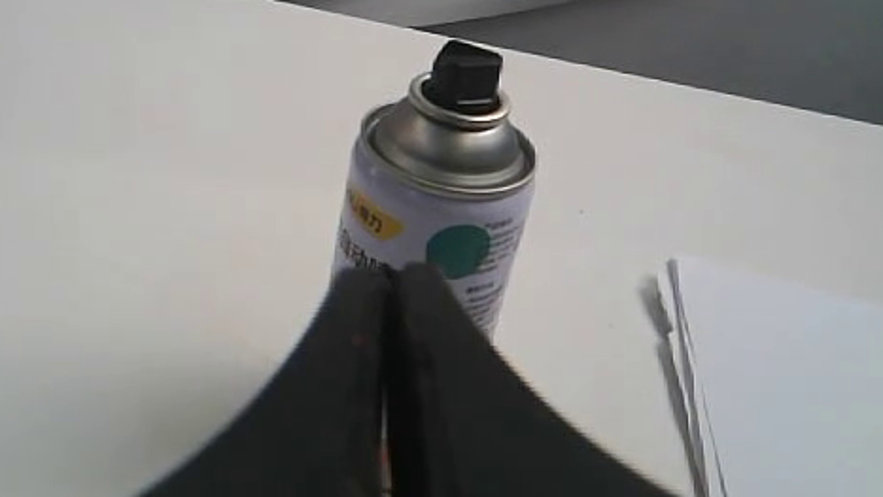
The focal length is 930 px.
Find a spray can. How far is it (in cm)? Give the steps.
Pixel: (443, 208)
Edge pixels: (352, 154), (531, 204)
Apparent size = sqrt((531 - 352)^2 + (204 - 154)^2) = 186 px
Physical size: about 5.7 cm
Depth = focal length * physical size / apparent size = 930 * 5.7 / 186 = 28.5 cm
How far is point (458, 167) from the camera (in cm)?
27.5
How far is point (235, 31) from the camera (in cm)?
65.4
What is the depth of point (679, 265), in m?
0.477
